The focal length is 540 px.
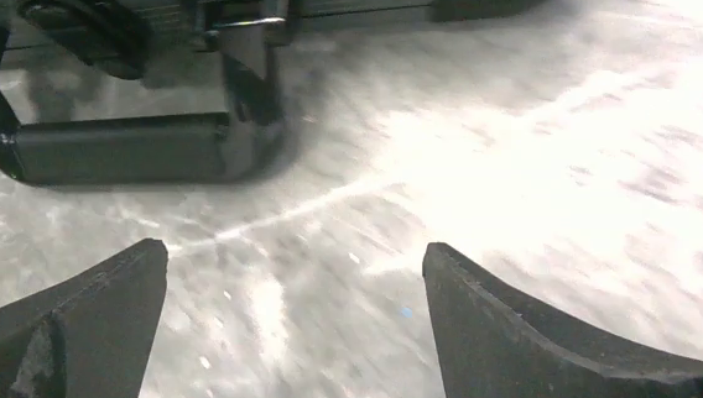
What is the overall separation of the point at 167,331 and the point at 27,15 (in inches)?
4.81

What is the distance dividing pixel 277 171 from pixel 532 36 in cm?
10.4

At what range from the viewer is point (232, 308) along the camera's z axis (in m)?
0.20

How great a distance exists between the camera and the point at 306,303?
0.19m

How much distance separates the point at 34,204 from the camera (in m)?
0.23

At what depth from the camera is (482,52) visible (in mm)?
195

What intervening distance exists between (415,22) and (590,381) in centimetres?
15.4

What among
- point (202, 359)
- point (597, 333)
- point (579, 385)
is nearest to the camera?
point (579, 385)

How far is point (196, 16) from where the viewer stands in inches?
6.35

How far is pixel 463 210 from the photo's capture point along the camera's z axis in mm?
187

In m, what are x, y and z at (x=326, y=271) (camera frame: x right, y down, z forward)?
(-0.009, 0.026, 0.194)

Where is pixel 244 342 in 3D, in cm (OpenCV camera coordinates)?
(-4.0, 5.3, 19.6)

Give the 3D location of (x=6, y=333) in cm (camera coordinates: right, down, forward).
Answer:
(-5.3, 2.1, 7.9)

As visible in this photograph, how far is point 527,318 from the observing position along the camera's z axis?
93mm

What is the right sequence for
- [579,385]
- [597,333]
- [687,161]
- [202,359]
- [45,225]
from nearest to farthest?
[579,385] → [597,333] → [687,161] → [202,359] → [45,225]

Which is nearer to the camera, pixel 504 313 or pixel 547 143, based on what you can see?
pixel 504 313

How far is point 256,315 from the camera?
197 mm

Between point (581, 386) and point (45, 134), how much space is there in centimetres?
20.3

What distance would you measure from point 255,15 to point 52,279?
144 millimetres

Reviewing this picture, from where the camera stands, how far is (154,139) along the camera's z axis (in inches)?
7.51

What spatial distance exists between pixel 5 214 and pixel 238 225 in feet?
0.37

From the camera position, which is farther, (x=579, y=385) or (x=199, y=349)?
(x=199, y=349)
